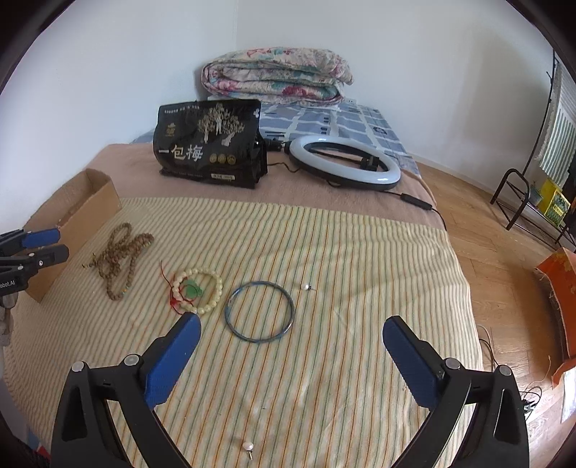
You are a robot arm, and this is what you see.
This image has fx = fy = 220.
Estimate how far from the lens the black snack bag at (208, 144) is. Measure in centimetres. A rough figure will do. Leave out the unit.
34
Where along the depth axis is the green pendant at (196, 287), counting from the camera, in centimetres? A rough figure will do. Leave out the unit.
23
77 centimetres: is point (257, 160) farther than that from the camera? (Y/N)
N.
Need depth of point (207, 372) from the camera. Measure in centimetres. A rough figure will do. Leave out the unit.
17
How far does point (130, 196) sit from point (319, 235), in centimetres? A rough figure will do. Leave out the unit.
37
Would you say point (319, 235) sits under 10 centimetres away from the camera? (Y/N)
N.
